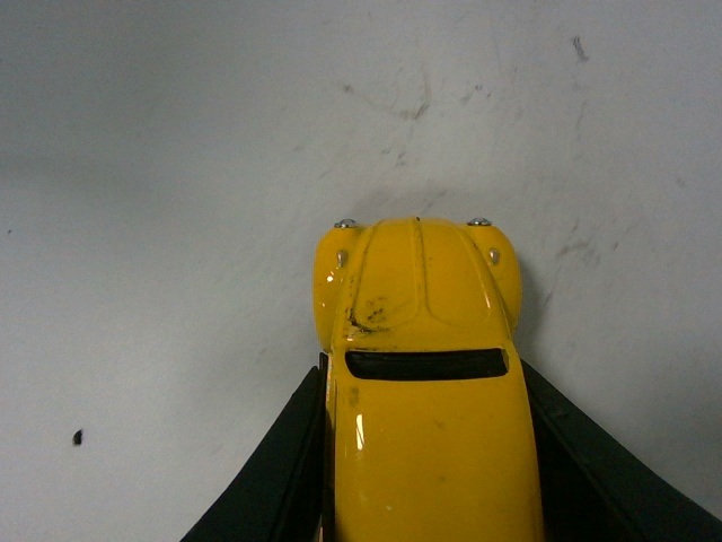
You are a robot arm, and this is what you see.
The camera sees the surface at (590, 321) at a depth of 0.118 meters.
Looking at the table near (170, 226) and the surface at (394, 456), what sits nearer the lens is the surface at (394, 456).
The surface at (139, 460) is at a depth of 0.110 meters.
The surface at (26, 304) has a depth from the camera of 0.123 meters.
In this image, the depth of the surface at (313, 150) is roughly 0.135 meters.
